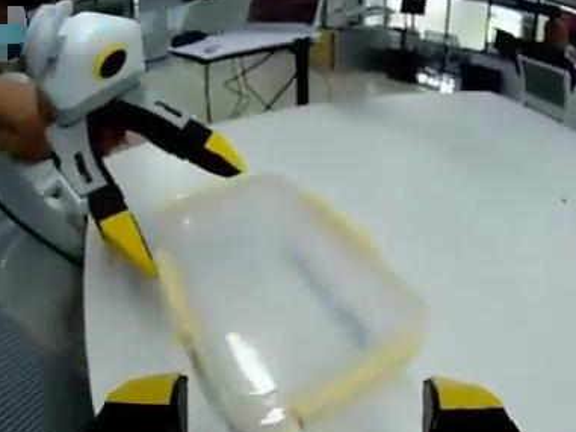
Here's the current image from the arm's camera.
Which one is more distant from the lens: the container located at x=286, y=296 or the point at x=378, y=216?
the point at x=378, y=216
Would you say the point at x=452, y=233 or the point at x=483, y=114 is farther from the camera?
The point at x=483, y=114 is further.
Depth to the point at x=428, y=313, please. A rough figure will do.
Close to 0.22 meters.
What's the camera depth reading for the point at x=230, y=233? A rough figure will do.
Its depth is about 0.31 meters.
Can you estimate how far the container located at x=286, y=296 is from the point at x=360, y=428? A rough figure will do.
Somewhere around 0.11 meters.
